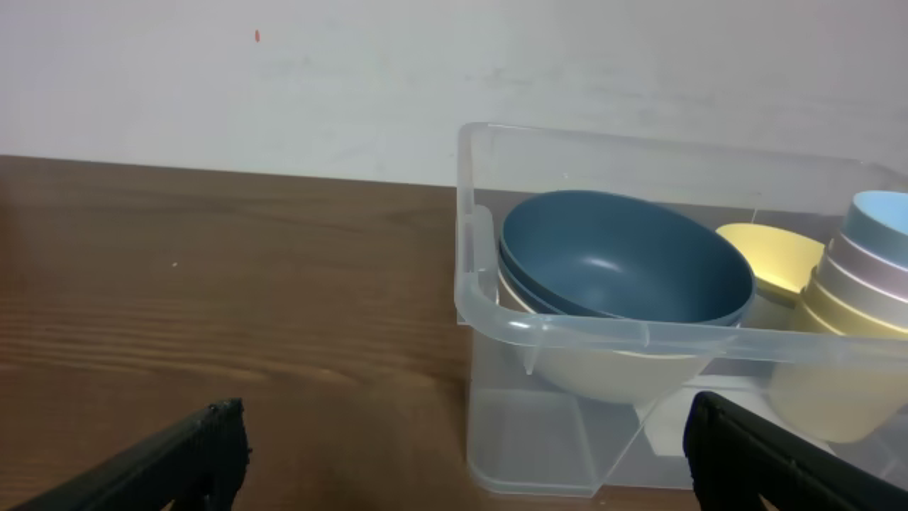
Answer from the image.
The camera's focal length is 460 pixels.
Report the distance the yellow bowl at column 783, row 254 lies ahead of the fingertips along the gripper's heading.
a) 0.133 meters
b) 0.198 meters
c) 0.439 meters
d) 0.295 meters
d

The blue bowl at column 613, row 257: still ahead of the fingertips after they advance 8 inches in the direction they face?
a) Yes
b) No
a

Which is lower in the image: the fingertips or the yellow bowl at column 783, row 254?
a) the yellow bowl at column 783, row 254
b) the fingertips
b

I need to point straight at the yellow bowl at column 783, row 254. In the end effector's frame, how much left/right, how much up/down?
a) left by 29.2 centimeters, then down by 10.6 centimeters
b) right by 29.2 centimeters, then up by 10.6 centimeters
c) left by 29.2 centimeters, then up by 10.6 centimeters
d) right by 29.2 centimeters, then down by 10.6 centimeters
d

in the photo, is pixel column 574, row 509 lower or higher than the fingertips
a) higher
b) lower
b

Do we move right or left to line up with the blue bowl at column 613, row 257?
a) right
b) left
a

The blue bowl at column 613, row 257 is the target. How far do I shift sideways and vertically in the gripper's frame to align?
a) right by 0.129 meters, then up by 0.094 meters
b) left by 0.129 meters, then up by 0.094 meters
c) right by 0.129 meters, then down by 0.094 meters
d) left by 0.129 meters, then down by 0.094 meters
c

